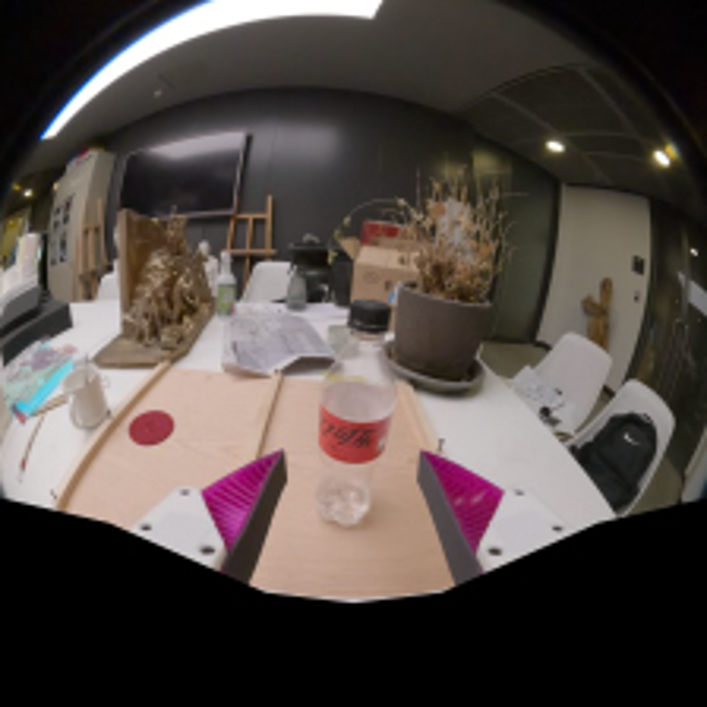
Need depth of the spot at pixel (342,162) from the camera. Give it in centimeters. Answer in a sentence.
From the lens, the spot at pixel (342,162) is about 210.3 cm away.
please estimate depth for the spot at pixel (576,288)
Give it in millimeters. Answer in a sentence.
Looking through the camera, the spot at pixel (576,288) is about 2710 mm away.
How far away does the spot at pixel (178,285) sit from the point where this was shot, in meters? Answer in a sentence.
The spot at pixel (178,285) appears at a camera distance of 0.631 m.
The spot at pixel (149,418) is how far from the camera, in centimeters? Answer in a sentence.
The spot at pixel (149,418) appears at a camera distance of 35.9 cm.
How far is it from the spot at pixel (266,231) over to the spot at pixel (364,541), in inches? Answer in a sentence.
Between the spot at pixel (266,231) and the spot at pixel (364,541), the distance is 96.4 in.
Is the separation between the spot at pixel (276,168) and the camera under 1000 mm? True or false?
False
